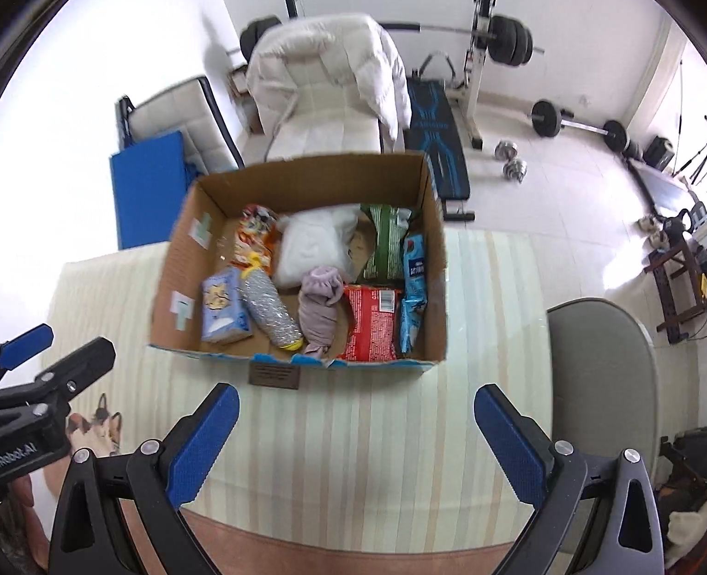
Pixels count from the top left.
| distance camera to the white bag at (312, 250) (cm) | 34.3 |
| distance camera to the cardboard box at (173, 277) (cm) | 32.4 |
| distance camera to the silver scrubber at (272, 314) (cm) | 33.4 |
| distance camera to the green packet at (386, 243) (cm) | 33.5 |
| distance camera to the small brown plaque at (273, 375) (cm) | 35.2 |
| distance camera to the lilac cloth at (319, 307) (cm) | 31.6 |
